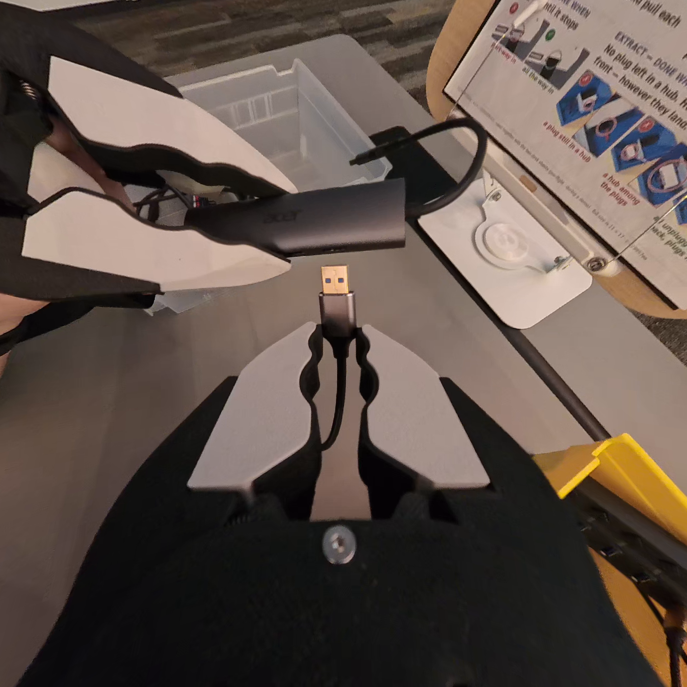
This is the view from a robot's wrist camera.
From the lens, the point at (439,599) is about 4 centimeters away.
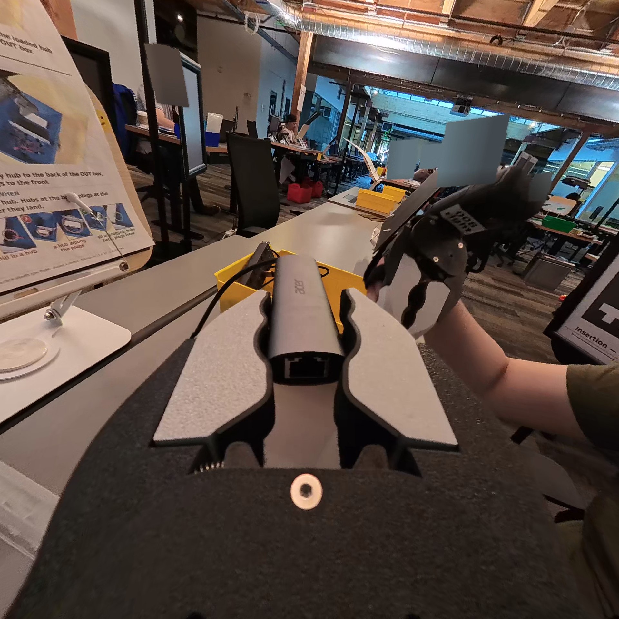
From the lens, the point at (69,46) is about 60 centimeters away.
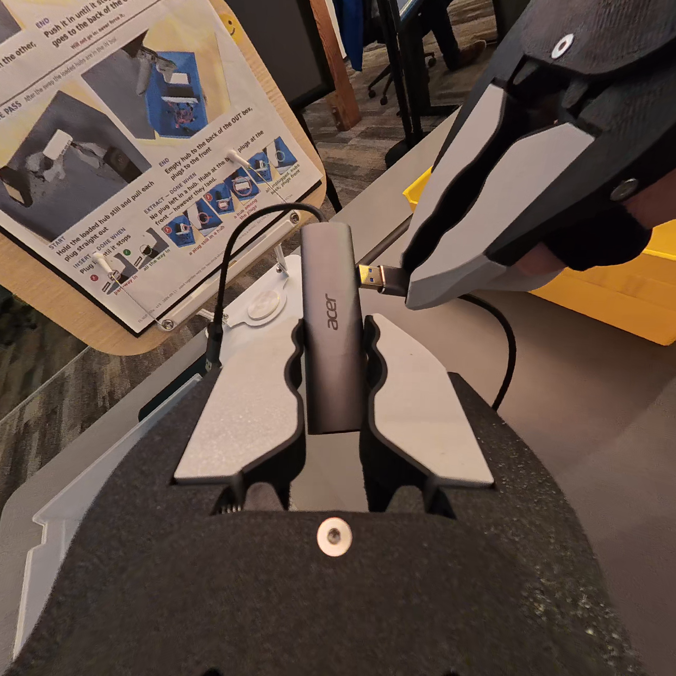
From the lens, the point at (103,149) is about 27 centimeters away.
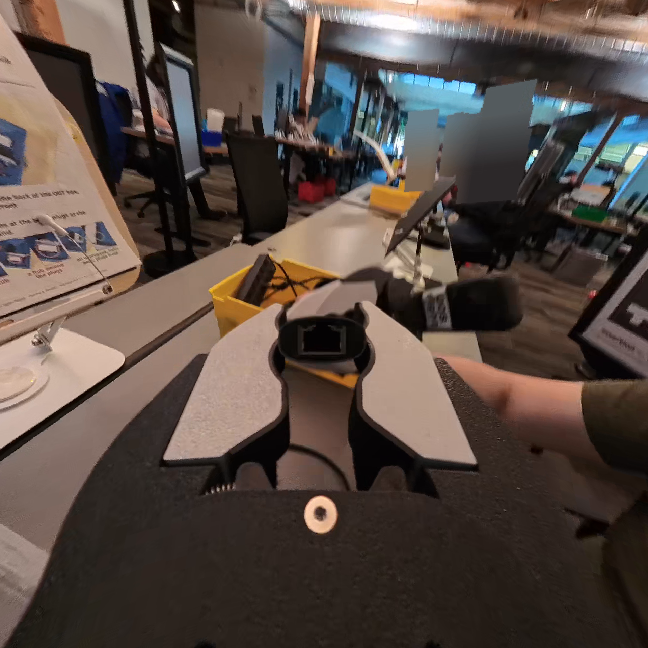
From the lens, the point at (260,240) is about 123 centimeters away.
